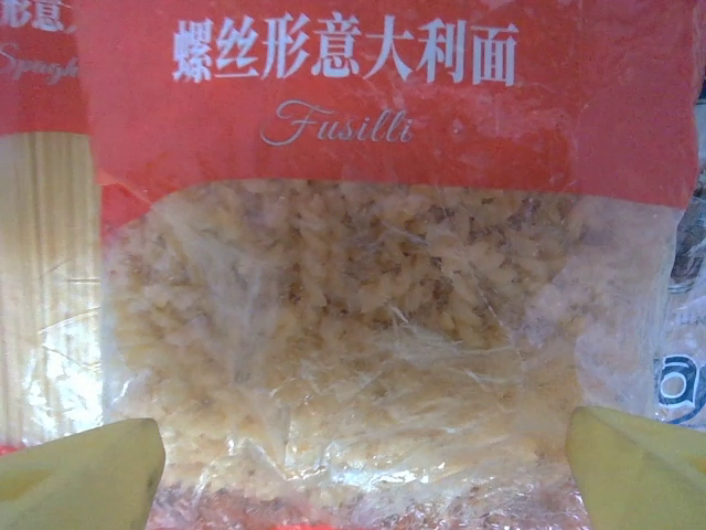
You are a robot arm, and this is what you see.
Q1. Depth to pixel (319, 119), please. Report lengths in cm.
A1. 9.1

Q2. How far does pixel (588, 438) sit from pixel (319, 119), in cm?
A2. 8.5

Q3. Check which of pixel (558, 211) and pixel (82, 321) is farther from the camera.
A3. pixel (82, 321)

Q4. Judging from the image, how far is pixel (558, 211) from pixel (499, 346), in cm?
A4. 3.4

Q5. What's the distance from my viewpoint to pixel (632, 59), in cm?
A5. 9.3

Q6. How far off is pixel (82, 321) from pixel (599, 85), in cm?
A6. 16.8

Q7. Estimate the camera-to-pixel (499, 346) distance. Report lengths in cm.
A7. 10.1

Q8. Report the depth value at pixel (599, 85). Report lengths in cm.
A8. 9.3

